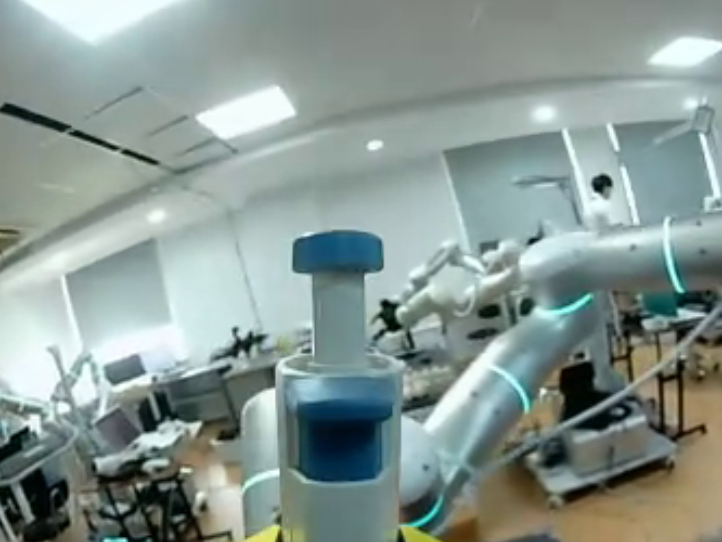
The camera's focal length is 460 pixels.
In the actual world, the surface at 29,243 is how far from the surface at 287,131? Approximately 2794 mm
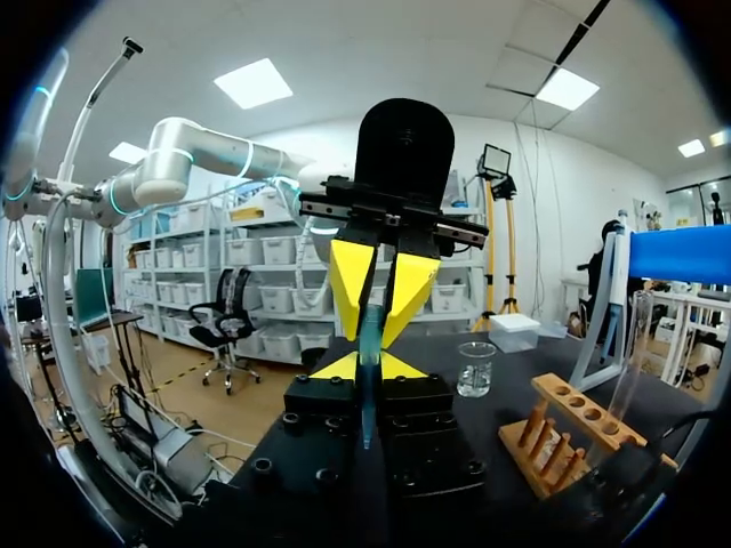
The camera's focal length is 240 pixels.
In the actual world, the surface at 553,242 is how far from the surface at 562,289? Approximately 558 mm
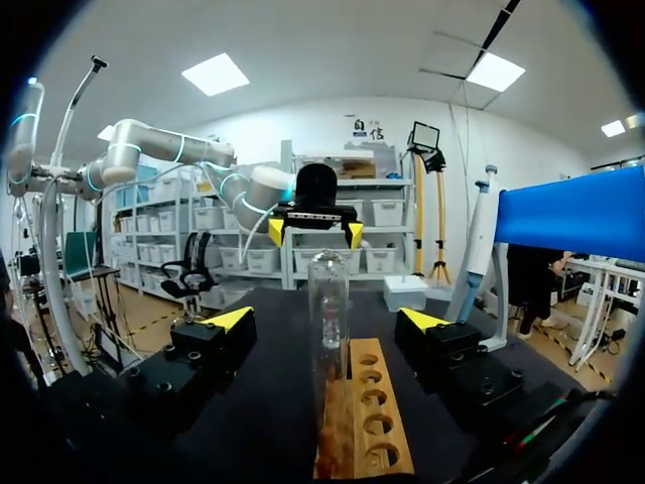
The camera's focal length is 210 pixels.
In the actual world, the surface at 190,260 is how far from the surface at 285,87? Approximately 2222 mm
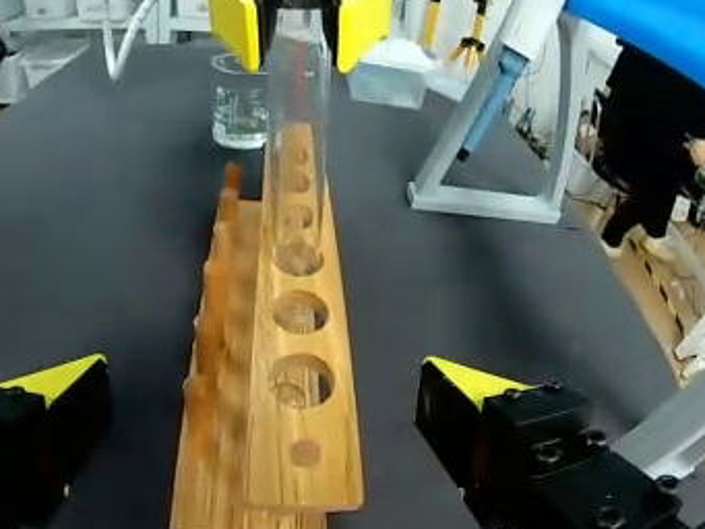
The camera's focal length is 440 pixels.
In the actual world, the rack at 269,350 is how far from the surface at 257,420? Approximately 28 mm
